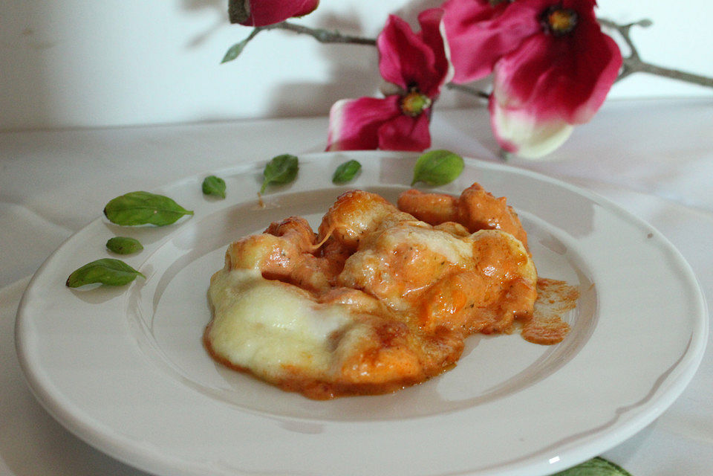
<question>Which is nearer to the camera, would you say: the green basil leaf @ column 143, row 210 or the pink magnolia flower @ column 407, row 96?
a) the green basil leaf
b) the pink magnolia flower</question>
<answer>a)</answer>
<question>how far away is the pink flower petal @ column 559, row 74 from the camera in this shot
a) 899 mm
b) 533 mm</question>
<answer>b)</answer>
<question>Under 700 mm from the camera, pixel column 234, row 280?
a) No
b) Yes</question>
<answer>b)</answer>
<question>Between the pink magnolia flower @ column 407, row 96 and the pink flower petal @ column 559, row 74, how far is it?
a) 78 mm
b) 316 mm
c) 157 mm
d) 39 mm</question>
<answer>a)</answer>
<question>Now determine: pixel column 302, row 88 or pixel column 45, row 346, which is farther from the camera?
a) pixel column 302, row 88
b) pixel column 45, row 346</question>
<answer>a)</answer>
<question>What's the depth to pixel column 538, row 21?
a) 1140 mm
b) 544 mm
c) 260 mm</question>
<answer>b)</answer>
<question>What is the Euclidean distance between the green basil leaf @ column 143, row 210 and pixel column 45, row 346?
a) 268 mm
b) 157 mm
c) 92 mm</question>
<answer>c)</answer>
